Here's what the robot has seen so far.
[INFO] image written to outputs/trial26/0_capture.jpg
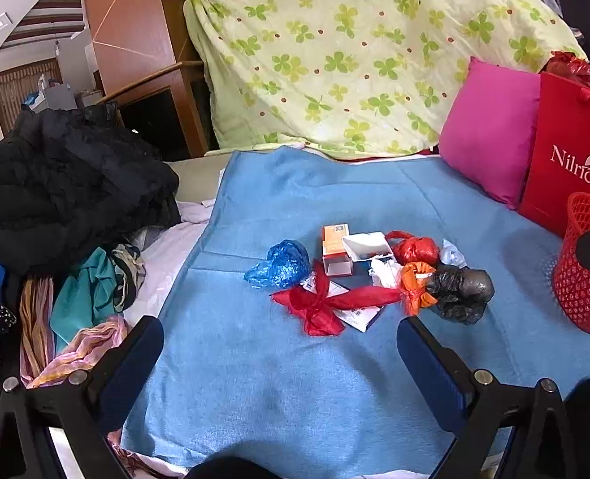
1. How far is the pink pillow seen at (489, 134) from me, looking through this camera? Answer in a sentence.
Looking through the camera, the pink pillow seen at (489, 134) is about 50.5 centimetres away.
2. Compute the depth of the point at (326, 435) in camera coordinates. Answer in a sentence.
From where the picture was taken, the point at (326, 435) is about 24.6 centimetres away.
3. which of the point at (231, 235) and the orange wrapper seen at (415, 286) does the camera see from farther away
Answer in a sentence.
In this photo, of the point at (231, 235) and the orange wrapper seen at (415, 286), the more distant one is the point at (231, 235).
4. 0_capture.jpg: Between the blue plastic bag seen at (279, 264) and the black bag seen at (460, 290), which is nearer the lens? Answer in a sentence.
Between the black bag seen at (460, 290) and the blue plastic bag seen at (279, 264), the one closer to the camera is the black bag.
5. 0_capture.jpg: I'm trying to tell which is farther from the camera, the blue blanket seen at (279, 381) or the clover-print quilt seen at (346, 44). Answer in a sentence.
Between the blue blanket seen at (279, 381) and the clover-print quilt seen at (346, 44), the object deeper in the scene is the clover-print quilt.
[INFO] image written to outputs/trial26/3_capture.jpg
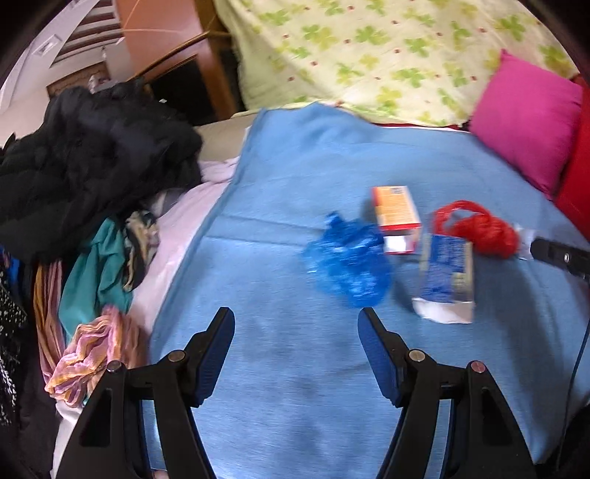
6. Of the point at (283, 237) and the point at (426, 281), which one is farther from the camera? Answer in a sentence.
For the point at (426, 281) versus the point at (283, 237), the deeper object is the point at (283, 237).
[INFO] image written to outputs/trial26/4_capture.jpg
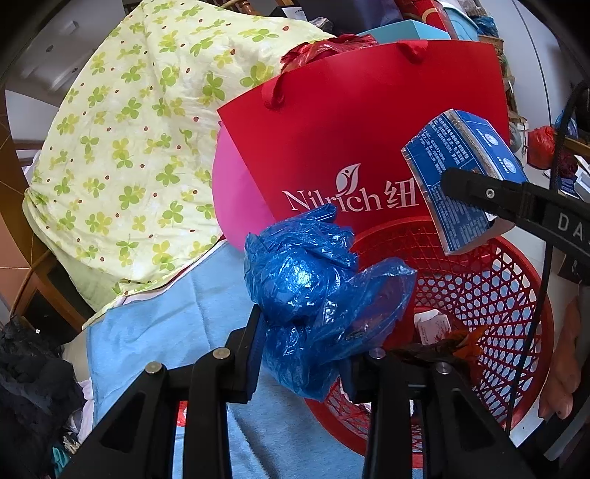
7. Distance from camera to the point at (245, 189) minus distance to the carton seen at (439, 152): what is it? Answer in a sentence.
The point at (245, 189) is farther from the camera than the carton seen at (439, 152) by 28.4 centimetres.
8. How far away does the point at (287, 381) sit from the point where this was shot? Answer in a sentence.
The camera sees the point at (287, 381) at a depth of 10.0 centimetres.
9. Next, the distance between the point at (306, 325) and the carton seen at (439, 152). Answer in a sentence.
The segment joining the point at (306, 325) and the carton seen at (439, 152) has a length of 14.0 centimetres.
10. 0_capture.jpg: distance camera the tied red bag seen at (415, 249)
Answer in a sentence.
The tied red bag seen at (415, 249) has a depth from the camera of 39.3 centimetres.
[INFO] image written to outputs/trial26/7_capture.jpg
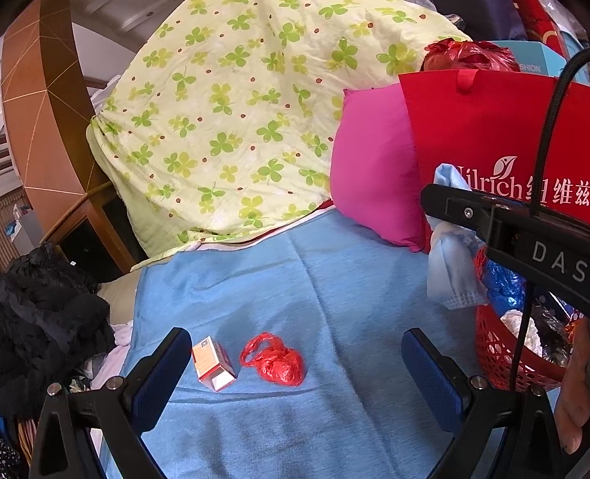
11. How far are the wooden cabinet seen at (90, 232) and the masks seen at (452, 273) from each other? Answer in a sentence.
As the crow flies, the wooden cabinet seen at (90, 232) to the masks seen at (452, 273) is 116.8 centimetres.
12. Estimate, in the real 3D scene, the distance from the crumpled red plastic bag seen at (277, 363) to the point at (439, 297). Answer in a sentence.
The crumpled red plastic bag seen at (277, 363) and the point at (439, 297) sit about 24.9 centimetres from each other.
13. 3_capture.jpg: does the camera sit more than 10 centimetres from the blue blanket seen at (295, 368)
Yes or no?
Yes
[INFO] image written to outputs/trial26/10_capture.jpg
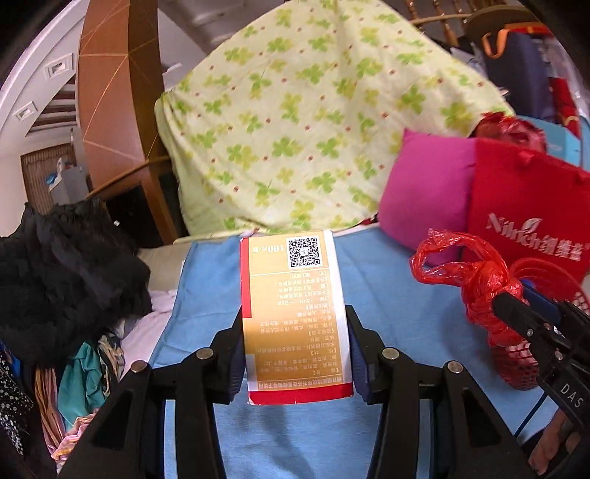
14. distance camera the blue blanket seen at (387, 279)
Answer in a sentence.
Relative to the camera, the blue blanket seen at (387, 279) sits at a depth of 51.3 centimetres.
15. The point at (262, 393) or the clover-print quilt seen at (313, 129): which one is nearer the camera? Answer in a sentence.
In this photo, of the point at (262, 393) and the clover-print quilt seen at (313, 129), the one closer to the camera is the point at (262, 393).
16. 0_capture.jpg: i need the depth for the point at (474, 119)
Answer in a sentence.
The distance between the camera and the point at (474, 119) comes out to 55.9 centimetres.
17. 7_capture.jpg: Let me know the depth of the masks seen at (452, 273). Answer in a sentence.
By my estimate, the masks seen at (452, 273) are 9.9 centimetres from the camera.
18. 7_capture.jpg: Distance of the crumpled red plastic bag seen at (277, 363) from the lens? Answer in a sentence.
The crumpled red plastic bag seen at (277, 363) has a depth from the camera of 29.4 centimetres.
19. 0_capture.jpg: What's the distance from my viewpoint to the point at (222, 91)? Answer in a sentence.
By my estimate, the point at (222, 91) is 99.6 centimetres from the camera.
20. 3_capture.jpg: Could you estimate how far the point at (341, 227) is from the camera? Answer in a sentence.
The camera is separated from the point at (341, 227) by 22.1 centimetres.
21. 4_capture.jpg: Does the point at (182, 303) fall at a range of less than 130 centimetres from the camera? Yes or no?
Yes
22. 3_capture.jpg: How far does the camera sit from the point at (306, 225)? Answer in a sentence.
Relative to the camera, the point at (306, 225) sits at a depth of 32.1 centimetres.
